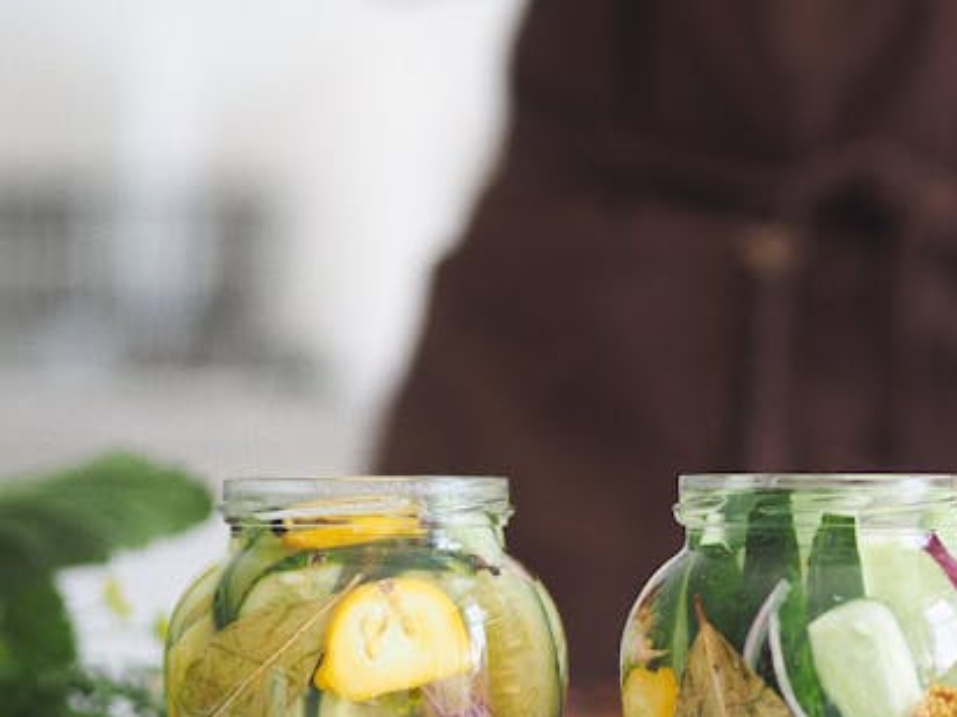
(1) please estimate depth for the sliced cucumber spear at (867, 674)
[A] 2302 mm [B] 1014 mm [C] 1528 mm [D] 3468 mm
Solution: B
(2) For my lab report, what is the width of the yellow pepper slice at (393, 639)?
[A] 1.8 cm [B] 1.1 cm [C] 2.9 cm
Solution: C
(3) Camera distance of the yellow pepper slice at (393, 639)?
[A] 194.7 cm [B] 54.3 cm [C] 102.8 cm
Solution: C
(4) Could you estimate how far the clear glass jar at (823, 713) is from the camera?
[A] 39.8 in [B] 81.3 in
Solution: A
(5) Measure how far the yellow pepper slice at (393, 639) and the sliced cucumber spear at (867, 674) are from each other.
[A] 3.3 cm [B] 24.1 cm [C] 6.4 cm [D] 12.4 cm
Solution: D
